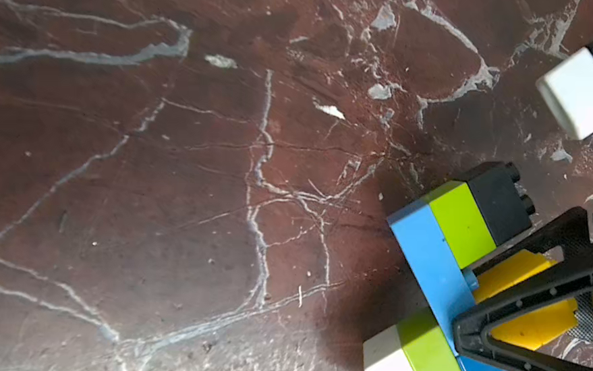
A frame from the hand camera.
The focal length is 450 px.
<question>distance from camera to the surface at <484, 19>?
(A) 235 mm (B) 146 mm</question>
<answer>A</answer>
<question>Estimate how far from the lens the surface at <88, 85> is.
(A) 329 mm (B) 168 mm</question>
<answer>B</answer>
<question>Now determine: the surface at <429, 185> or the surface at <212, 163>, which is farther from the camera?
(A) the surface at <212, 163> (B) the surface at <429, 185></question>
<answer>B</answer>
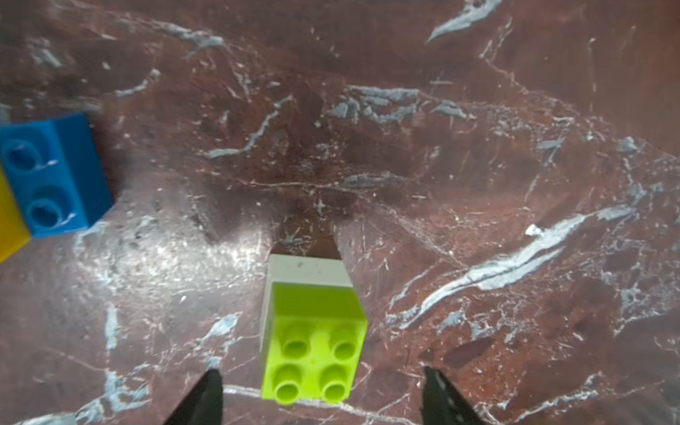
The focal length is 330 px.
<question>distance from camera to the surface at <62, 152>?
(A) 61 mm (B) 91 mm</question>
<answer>B</answer>
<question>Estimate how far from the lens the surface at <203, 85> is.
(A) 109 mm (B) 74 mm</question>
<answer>A</answer>
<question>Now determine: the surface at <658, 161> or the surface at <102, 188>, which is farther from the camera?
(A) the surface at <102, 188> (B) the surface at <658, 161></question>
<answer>B</answer>
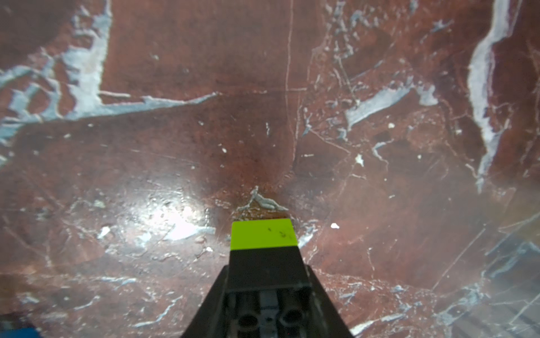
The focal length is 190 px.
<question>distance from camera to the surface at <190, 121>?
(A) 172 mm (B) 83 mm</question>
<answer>B</answer>
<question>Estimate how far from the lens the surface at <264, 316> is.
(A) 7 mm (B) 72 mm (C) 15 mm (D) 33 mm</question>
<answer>B</answer>
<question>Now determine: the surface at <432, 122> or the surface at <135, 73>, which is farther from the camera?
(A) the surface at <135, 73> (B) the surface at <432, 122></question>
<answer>B</answer>
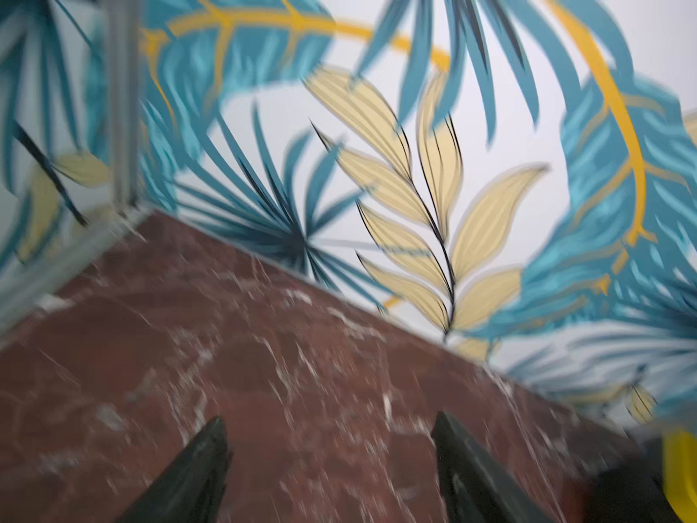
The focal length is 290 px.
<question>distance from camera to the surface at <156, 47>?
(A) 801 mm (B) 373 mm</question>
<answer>B</answer>
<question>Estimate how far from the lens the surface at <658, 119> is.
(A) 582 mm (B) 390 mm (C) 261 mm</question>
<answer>B</answer>
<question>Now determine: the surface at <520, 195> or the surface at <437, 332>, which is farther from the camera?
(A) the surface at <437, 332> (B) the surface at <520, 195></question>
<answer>A</answer>
